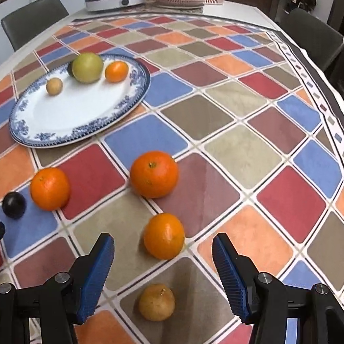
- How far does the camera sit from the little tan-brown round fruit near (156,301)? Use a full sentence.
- The distance between the lens and the little tan-brown round fruit near (156,301) is 116 millimetres.
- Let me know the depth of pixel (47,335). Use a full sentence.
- Pixel (47,335) sits 40 millimetres from the camera.
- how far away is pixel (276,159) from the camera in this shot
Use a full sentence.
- Judging by eye, pixel (276,159) is 213 millimetres from the camera.
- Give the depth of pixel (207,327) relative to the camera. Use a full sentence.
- Pixel (207,327) lies at roughly 124 millimetres from the camera.
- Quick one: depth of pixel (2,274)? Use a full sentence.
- Looking through the camera, pixel (2,274) is about 132 millimetres away.
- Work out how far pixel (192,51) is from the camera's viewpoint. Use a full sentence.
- From the lens, pixel (192,51) is about 351 millimetres away.
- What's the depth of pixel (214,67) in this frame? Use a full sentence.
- Pixel (214,67) has a depth from the camera of 315 millimetres.
